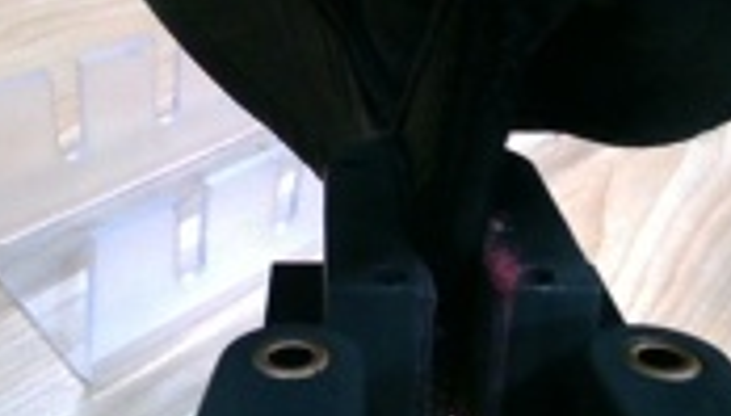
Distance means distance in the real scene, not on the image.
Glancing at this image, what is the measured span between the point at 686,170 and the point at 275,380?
0.39 meters

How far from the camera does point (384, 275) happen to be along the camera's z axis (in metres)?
0.08

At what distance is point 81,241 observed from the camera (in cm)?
31.1

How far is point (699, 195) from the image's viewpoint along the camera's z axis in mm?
415

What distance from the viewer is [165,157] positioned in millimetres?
347

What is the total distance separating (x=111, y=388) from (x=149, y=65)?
10.6 centimetres

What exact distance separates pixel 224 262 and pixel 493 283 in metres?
0.21

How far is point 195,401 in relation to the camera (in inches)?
11.07

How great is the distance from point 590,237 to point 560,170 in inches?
1.57

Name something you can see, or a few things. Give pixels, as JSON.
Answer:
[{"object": "clear plastic rack", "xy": [128, 216]}]

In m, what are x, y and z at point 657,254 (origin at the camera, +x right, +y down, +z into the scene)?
(0.119, 0.019, 0.379)

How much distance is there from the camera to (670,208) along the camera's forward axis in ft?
1.32

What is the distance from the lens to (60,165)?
0.984 ft

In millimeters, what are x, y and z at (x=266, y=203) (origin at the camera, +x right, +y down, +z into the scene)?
(-31, -2, 288)

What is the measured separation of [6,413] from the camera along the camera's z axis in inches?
10.33
